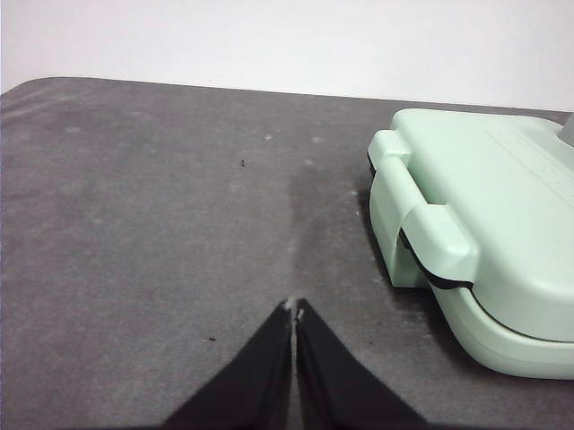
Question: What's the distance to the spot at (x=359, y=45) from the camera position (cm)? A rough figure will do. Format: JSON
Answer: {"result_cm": 66}

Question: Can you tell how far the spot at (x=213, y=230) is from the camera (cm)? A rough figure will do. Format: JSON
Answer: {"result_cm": 35}

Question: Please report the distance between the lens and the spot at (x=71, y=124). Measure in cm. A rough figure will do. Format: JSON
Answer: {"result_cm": 50}

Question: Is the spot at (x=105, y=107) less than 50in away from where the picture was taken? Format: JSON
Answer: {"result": true}

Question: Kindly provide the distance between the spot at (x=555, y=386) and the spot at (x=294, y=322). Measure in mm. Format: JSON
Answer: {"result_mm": 218}

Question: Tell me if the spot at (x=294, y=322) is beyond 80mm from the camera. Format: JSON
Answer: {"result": true}

